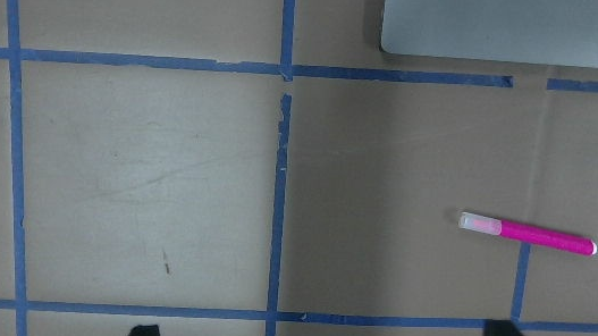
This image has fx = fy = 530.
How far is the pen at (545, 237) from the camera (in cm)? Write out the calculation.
Actual span: about 13.4 cm
Opposite edges: (458, 218), (597, 249)
Apparent span = sqrt((597 - 458)^2 + (249 - 218)^2) = 142 px
Distance = focal length * actual span / apparent span = 530 * 13.4 / 142 = 50.0 cm
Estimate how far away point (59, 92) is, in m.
0.461
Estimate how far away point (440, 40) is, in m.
0.453
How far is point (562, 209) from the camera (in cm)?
49.3
